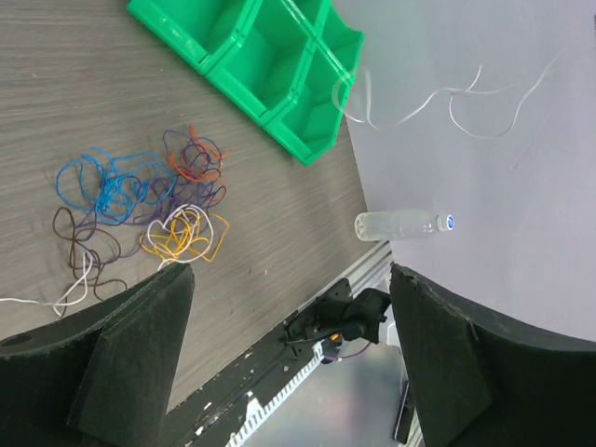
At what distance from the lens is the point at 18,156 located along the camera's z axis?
37.4 cm

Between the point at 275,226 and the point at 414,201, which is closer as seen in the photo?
the point at 275,226

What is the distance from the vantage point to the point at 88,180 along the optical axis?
423 mm

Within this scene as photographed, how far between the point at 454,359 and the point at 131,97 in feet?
1.62

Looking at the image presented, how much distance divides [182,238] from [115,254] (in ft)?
0.29

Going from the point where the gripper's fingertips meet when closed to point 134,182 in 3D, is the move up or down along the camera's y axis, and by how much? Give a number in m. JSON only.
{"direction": "up", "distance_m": 0.072}

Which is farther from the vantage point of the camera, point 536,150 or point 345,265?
point 345,265

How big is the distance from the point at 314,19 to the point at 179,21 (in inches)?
9.28

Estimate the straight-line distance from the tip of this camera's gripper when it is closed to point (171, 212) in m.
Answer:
0.39

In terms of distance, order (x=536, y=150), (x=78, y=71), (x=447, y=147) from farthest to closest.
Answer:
(x=447, y=147), (x=536, y=150), (x=78, y=71)

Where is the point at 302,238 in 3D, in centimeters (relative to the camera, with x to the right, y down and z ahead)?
(0.6, 2.5, 69.5)

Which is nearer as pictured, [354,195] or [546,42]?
[546,42]

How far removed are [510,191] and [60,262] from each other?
0.75m

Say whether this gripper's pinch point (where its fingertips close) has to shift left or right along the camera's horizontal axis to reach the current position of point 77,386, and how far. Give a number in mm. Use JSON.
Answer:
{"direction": "left", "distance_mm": 39}

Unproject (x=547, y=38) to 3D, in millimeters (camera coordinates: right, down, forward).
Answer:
(412, -310, 601)

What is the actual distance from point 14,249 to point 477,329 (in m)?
0.44

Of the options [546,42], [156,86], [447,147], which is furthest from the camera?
[447,147]

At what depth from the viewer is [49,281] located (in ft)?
1.28

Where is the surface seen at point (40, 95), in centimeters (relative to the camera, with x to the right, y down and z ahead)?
(-28.0, -14.1, 39.1)

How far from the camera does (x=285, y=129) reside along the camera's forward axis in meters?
0.60

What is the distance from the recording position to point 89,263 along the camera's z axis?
1.379 ft

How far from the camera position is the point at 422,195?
2.693 ft

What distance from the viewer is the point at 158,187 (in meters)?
0.49

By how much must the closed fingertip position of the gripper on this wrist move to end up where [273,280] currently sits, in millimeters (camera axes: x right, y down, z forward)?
(-41, 78, 486)

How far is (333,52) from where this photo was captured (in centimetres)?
77.4

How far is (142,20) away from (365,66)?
0.50 m

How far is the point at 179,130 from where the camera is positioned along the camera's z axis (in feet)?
1.68
